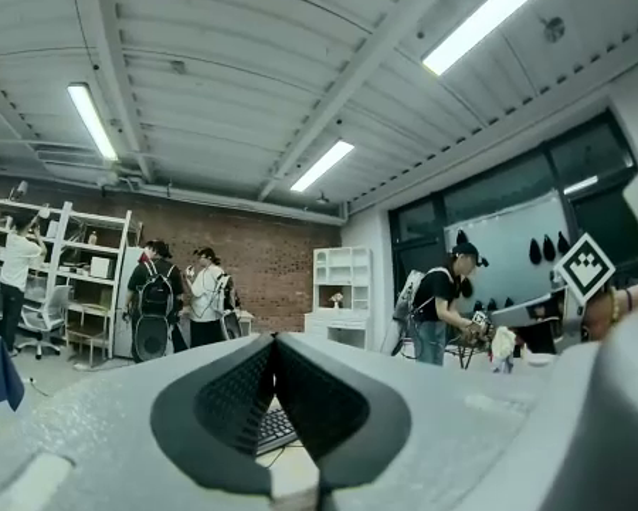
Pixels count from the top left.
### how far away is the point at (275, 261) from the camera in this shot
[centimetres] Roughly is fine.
380 cm

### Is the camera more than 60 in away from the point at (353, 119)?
yes

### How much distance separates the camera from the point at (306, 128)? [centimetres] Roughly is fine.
199 cm

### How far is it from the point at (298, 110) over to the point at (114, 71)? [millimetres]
1752 mm

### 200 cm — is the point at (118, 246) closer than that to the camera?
no

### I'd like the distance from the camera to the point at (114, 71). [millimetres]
818 mm

